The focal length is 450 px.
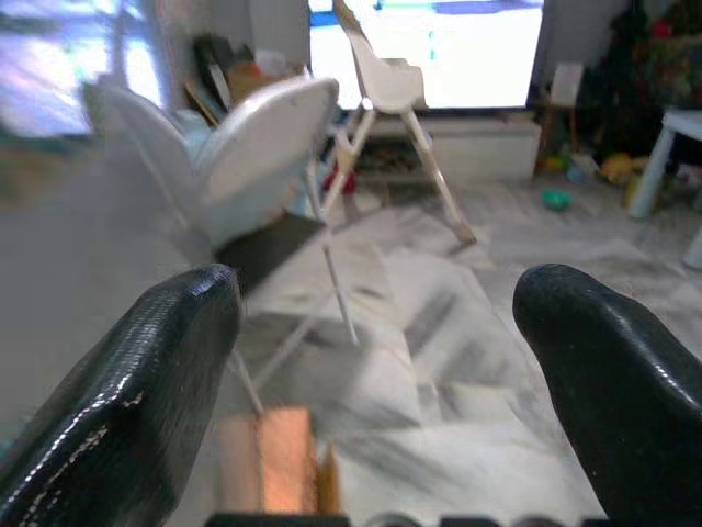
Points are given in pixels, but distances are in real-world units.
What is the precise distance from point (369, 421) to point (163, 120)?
81.3 cm

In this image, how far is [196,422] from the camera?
80 mm

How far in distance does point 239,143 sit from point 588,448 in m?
0.708

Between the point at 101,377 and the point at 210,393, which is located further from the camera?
the point at 210,393

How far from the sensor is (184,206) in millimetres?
518

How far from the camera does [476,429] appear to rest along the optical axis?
1.027 m

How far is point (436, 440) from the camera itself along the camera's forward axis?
1002 millimetres

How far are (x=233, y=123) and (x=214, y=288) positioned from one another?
63.3cm

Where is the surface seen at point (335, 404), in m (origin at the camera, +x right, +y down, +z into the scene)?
(-0.048, 0.347, 1.095)

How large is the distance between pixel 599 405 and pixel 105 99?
0.373 m

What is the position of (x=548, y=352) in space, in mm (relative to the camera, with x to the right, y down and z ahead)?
(40, 18, 91)

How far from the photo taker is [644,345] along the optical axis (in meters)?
0.068

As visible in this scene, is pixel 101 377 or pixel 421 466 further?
pixel 421 466

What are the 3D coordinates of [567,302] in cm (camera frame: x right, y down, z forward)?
(4.0, 0.7, 8.4)

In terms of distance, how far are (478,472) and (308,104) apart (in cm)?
82.5

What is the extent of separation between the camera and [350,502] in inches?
34.96

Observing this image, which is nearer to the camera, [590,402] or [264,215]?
[590,402]

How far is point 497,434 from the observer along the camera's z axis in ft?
3.340

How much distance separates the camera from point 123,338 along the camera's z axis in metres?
0.066

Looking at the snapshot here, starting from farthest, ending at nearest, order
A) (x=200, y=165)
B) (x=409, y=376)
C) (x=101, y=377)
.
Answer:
(x=409, y=376), (x=200, y=165), (x=101, y=377)

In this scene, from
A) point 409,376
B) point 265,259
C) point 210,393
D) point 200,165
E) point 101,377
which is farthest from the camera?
point 409,376

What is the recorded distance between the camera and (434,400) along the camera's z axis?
1106 millimetres

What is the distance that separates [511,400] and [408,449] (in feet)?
0.989
